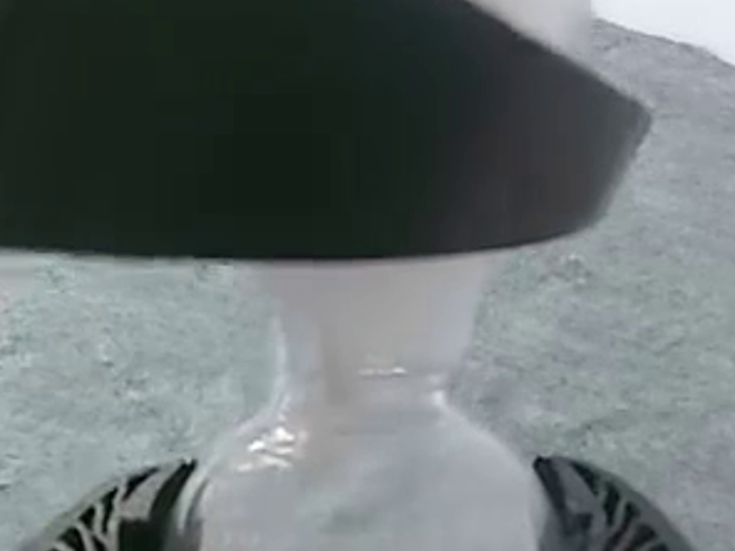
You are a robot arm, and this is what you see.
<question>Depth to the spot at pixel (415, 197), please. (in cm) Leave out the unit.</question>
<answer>7.8</answer>
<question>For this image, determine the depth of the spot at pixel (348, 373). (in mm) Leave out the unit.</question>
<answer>116</answer>
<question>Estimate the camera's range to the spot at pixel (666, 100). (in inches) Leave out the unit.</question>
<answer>16.5</answer>
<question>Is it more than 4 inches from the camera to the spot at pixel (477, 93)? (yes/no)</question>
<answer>no</answer>
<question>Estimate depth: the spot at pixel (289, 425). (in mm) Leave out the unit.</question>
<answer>119</answer>
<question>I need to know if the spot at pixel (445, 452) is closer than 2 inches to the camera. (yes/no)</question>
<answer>no</answer>
